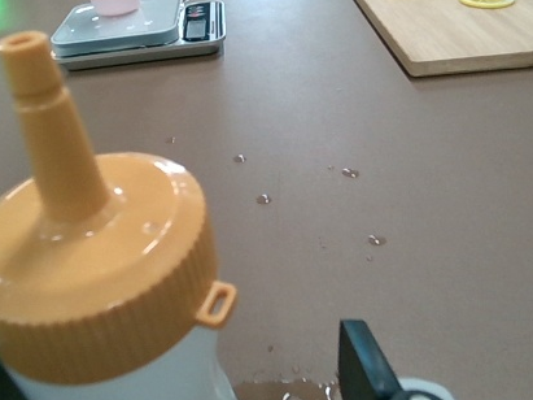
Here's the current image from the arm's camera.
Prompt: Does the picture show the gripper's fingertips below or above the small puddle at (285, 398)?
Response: In the picture, the gripper's fingertips are above the small puddle at (285, 398).

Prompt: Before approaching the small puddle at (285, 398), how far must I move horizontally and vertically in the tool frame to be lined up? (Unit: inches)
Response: Move 1.5 in right and 2.5 in down.

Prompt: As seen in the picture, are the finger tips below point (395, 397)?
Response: No.

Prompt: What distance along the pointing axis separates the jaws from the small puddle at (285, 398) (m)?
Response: Close to 0.060 m.

